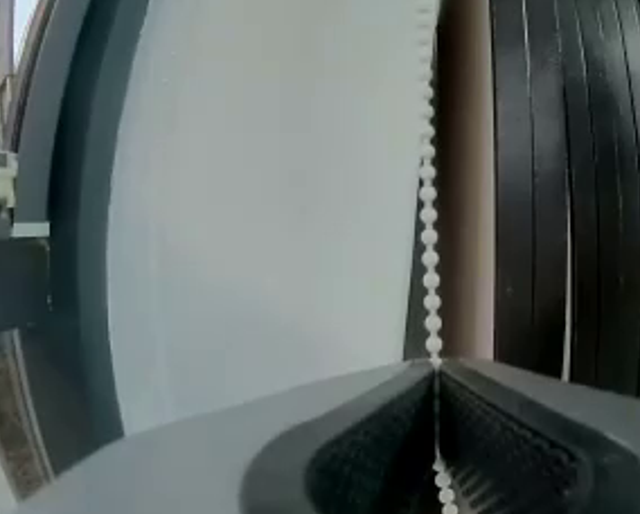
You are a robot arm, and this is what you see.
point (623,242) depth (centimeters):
28.4
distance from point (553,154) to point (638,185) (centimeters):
18.5
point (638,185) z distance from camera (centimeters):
26.9
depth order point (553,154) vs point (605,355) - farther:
point (605,355)
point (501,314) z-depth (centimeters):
24.4
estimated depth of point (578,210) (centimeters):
29.3
